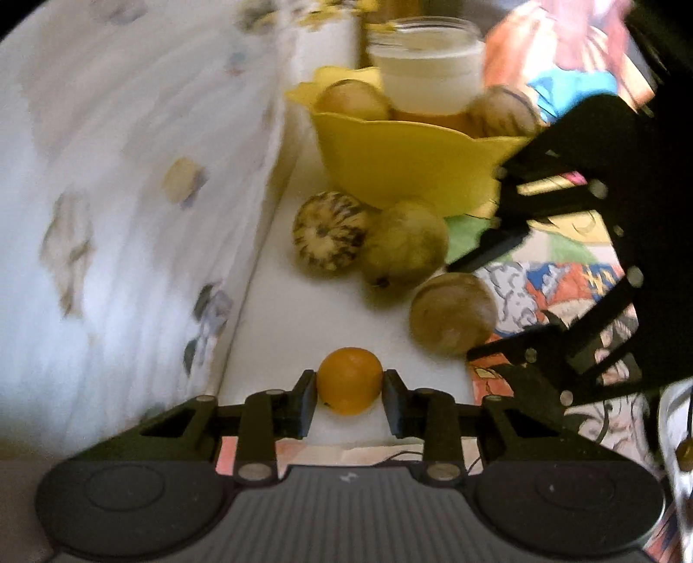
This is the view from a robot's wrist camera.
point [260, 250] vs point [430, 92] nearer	point [430, 92]
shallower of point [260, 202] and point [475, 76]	point [260, 202]
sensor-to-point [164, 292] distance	86 mm
